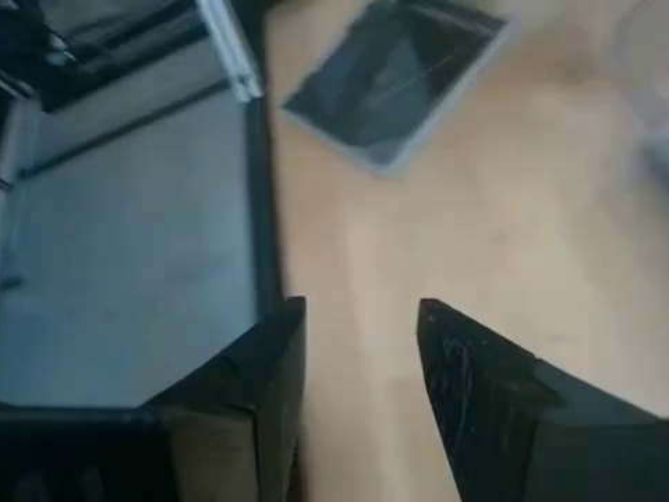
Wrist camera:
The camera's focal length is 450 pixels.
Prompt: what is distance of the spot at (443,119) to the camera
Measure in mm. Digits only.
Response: 326

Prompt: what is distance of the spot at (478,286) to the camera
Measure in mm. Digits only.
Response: 275

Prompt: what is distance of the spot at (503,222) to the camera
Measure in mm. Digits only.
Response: 283

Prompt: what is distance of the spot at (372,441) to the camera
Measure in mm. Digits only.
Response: 266

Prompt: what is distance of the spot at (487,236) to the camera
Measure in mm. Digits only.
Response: 284

